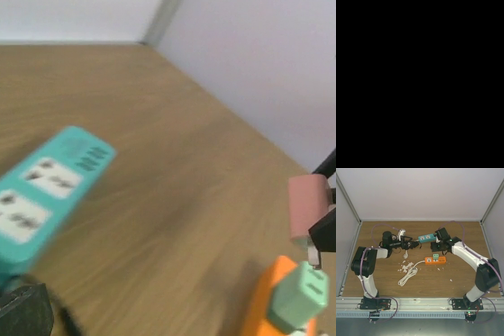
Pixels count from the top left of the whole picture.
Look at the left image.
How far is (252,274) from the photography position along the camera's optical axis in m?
0.354

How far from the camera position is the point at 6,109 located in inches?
14.16

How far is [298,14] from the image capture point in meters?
0.636

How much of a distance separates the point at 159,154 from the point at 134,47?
1.069 feet

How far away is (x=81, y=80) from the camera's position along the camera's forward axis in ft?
1.578

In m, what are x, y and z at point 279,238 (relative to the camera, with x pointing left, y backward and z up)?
(-0.141, -0.431, -0.089)

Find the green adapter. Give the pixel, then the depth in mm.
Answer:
[298,296], 248 mm

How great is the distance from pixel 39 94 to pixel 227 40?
0.440 metres

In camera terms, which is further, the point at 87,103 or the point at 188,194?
the point at 87,103

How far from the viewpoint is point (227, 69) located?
0.729 metres

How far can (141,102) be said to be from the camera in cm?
52.1

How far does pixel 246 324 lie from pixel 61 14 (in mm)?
489

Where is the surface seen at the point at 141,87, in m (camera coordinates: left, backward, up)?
(0.041, -0.558, 0.124)

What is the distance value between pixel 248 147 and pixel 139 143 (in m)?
0.243

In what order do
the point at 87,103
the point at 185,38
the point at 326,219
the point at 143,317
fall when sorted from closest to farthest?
1. the point at 326,219
2. the point at 143,317
3. the point at 87,103
4. the point at 185,38

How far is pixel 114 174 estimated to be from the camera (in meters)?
0.366

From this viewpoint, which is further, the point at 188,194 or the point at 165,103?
the point at 165,103

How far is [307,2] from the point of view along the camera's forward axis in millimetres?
624
